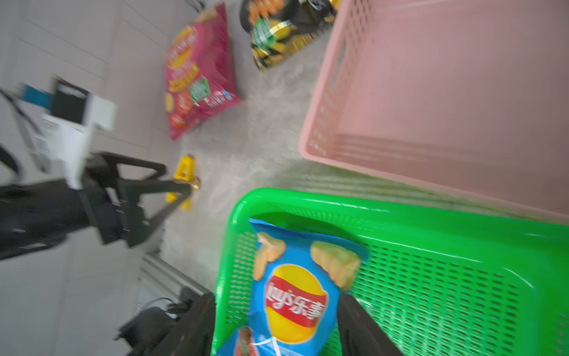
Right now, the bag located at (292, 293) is 16.9cm from the gripper tips.
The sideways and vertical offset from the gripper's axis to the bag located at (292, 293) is 1.8cm to the right and 13.2cm down.
